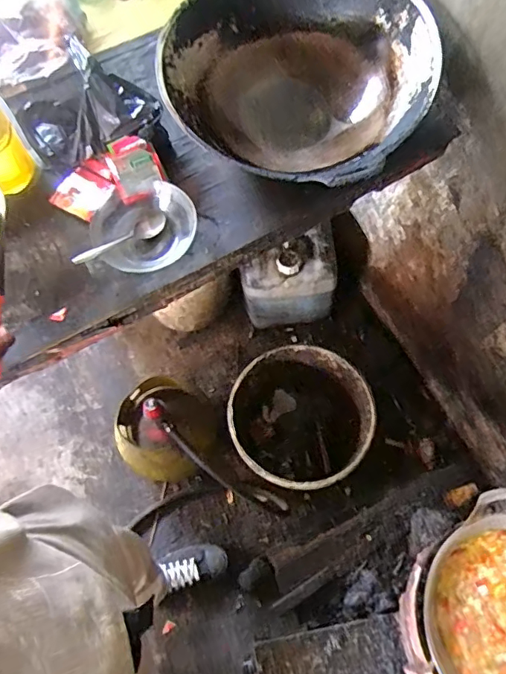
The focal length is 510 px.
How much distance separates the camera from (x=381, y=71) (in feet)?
2.750

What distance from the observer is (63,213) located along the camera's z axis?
82.9 centimetres

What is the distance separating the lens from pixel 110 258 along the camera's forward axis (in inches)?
30.93

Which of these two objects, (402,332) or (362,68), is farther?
(402,332)

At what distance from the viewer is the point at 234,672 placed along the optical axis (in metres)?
1.219

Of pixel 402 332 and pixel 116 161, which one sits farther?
pixel 402 332

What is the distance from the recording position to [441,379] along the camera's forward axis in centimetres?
138.2

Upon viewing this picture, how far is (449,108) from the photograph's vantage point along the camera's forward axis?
2.878 ft

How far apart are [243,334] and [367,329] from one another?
37.0cm

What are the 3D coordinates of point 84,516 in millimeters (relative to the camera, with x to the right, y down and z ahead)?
(-202, 216, 614)

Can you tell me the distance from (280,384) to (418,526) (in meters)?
0.608

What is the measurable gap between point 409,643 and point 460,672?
0.074m

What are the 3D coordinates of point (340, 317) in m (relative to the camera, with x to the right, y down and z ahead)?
(0.267, -0.060, 1.560)

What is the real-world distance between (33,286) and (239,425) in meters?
0.766

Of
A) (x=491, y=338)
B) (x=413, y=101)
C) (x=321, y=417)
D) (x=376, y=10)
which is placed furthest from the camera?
(x=321, y=417)

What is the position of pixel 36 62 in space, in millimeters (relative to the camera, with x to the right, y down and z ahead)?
(-379, -479, 892)

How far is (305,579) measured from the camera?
853mm

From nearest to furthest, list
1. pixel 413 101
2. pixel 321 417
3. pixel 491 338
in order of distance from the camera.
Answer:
pixel 413 101 → pixel 491 338 → pixel 321 417

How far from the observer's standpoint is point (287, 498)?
134.0 centimetres

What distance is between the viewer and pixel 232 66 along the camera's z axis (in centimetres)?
88.1

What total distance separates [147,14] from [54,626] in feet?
3.412

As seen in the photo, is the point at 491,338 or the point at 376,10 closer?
the point at 376,10

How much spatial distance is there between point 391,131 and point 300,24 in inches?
11.41
